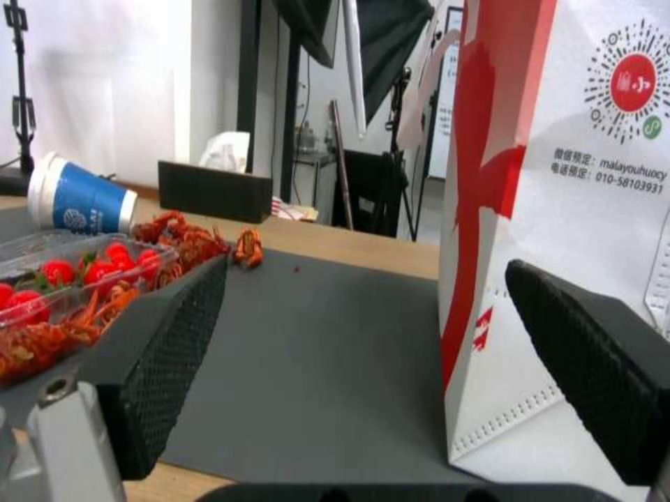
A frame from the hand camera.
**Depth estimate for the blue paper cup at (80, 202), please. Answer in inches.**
Roughly 19.7 in from the viewpoint.

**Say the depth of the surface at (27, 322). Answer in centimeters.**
It's 25.5 cm away.

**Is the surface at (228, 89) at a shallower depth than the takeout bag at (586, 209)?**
no

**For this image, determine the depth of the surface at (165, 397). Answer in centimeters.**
Somewhere near 8.1 cm.

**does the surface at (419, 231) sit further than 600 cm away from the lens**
no

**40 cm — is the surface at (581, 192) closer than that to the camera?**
yes

